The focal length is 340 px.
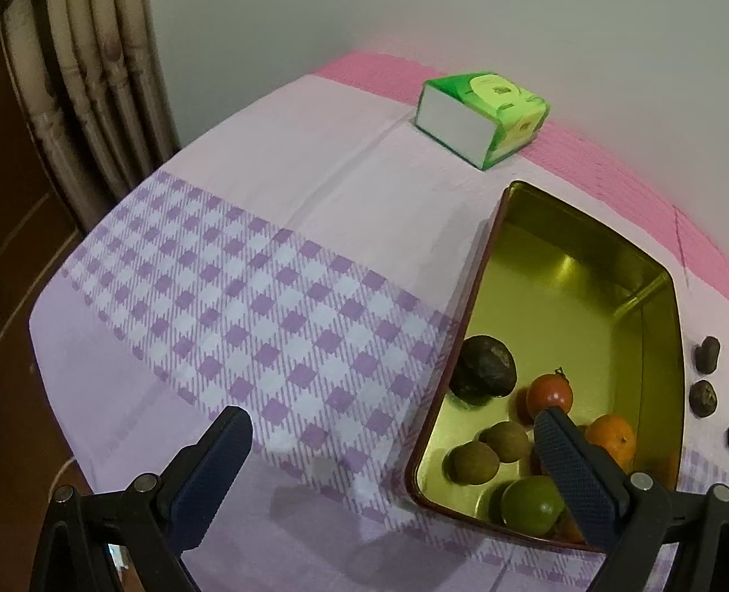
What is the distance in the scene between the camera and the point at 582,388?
0.655 ft

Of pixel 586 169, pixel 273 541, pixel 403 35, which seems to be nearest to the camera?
pixel 273 541

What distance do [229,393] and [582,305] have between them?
0.263 metres

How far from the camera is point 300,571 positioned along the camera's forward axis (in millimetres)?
135

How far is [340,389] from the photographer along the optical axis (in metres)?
0.190

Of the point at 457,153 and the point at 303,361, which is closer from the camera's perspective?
the point at 303,361

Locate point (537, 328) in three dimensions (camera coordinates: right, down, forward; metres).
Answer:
(0.123, 0.022, 0.221)

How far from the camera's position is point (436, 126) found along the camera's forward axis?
0.315m

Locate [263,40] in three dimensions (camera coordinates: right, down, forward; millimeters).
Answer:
(-212, -506, 520)

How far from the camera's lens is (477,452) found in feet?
0.527

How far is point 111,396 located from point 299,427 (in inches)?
5.10

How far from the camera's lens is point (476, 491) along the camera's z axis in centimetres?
16.3

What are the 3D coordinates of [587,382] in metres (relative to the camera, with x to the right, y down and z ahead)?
(0.159, 0.061, 0.202)

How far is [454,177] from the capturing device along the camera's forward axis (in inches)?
11.72

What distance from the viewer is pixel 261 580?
5.12 inches

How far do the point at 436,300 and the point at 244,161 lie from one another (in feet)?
0.696

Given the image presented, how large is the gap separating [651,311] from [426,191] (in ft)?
0.753

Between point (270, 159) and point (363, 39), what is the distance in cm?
34.5

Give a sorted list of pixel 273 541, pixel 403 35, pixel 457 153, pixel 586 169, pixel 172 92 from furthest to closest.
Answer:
pixel 172 92 > pixel 403 35 > pixel 586 169 > pixel 457 153 > pixel 273 541

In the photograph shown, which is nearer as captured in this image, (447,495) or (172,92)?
(447,495)

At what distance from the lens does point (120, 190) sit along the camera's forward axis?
2.626ft

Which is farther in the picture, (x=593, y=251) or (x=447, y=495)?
(x=593, y=251)

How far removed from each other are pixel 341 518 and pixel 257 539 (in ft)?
0.159
